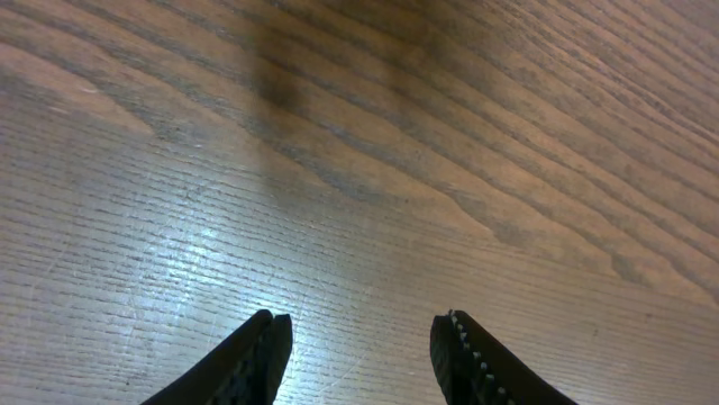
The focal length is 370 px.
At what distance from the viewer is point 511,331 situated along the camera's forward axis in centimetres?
20.5

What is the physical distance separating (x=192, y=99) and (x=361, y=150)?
71 millimetres

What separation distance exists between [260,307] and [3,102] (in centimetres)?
12.3

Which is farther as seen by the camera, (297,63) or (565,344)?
(565,344)

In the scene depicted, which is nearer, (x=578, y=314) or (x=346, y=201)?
(x=346, y=201)

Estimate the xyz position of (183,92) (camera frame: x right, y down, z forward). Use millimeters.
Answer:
(-69, -43, 140)

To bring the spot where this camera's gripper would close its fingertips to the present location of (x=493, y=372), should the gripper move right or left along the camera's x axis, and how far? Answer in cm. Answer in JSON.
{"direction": "right", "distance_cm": 2.4}

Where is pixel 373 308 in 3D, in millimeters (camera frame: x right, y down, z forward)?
(6, 53, 182)

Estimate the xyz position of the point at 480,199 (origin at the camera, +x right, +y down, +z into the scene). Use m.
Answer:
(0.058, -0.002, 0.180)

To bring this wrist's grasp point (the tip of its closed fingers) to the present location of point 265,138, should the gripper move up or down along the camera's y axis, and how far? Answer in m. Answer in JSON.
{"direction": "up", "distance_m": 0.060}

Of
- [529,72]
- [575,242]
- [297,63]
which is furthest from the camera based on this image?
[575,242]

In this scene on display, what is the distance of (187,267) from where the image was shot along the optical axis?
15.7cm

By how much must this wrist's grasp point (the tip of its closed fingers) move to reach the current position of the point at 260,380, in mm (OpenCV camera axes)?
(-16, -4, -34)

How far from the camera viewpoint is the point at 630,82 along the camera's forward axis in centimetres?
18.2

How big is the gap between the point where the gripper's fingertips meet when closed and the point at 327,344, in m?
0.10

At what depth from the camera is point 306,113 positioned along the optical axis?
15.2 cm

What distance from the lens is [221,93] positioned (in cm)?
14.3

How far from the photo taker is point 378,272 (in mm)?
178

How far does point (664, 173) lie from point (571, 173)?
0.06 m

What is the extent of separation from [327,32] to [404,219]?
0.290ft

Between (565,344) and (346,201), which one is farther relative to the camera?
(565,344)

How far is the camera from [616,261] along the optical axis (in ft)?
0.69

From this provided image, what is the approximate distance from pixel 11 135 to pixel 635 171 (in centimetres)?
28.4

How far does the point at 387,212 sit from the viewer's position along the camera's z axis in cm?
17.1

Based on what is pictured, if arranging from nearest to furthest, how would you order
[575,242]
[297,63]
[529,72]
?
[297,63]
[529,72]
[575,242]

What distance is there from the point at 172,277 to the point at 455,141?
0.460ft

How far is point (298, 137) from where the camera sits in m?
0.15
